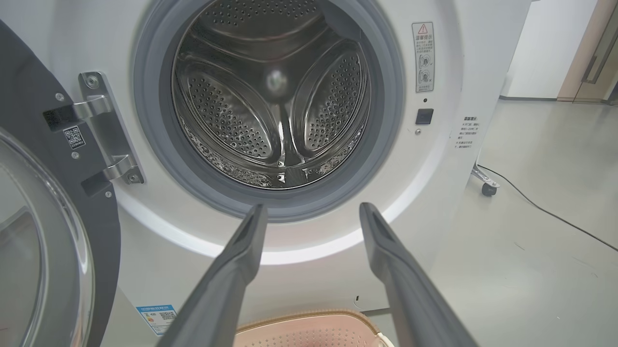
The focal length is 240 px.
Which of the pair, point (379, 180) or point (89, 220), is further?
point (379, 180)

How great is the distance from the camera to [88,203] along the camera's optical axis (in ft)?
0.763

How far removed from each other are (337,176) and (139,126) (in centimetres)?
26.2

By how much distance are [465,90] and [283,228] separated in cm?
31.7

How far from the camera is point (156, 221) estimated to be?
328 millimetres

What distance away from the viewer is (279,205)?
36.9 centimetres

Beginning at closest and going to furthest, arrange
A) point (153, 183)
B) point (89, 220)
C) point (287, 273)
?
point (89, 220)
point (153, 183)
point (287, 273)

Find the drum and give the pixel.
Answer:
[275, 97]

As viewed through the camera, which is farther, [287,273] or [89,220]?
[287,273]

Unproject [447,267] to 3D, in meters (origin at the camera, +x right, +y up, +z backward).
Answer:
(0.411, -0.248, -0.692)

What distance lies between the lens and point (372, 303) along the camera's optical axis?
512mm

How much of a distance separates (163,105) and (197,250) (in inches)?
8.58

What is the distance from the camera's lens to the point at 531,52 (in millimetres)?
2098

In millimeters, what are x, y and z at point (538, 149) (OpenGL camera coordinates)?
(1368, 211, -1350)

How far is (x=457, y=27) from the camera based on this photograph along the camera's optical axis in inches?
10.02

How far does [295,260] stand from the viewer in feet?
1.316

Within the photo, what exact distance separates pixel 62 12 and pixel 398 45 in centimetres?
33.5

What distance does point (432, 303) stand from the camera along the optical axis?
63 mm
